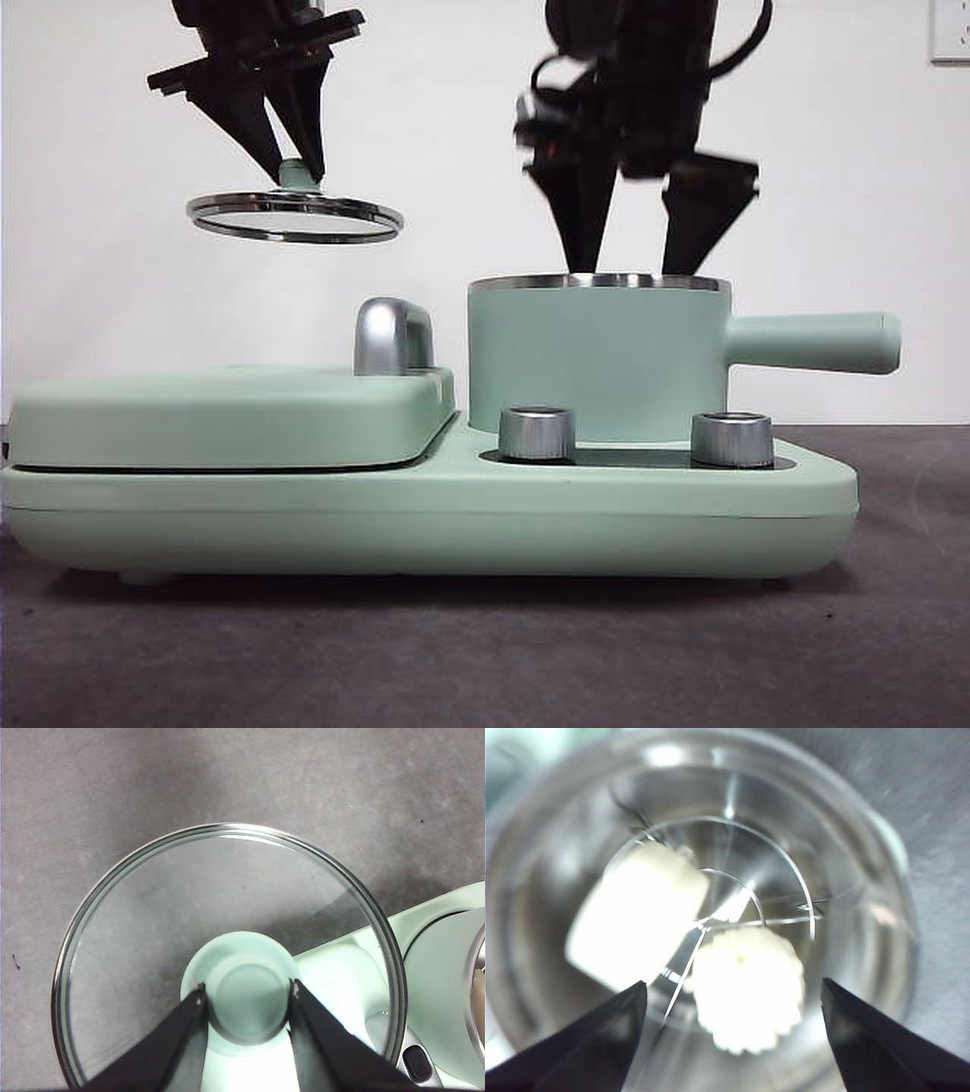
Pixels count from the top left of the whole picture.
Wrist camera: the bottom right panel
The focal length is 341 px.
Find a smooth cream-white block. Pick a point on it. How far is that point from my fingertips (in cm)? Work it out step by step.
Where the fingertips would meet: pixel (736, 991), depth: about 12.3 cm
Smooth cream-white block: pixel (636, 914), depth: about 13.0 cm
Forward = object depth - fingertip depth = 13.0 - 12.3 = 0.7 cm
Right of the fingertips: about -3.8 cm
Down from the fingertips: about -2.8 cm
Distance = sqrt(forward^2 + right^2 + down^2) = sqrt(0.7^2 + (-3.8)^2 + (-2.8)^2) = 4.8 cm
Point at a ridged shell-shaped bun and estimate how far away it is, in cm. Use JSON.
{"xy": [748, 987], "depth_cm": 14.2}
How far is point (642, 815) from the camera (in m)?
0.18
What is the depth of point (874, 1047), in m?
0.08
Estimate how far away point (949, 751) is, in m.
0.22
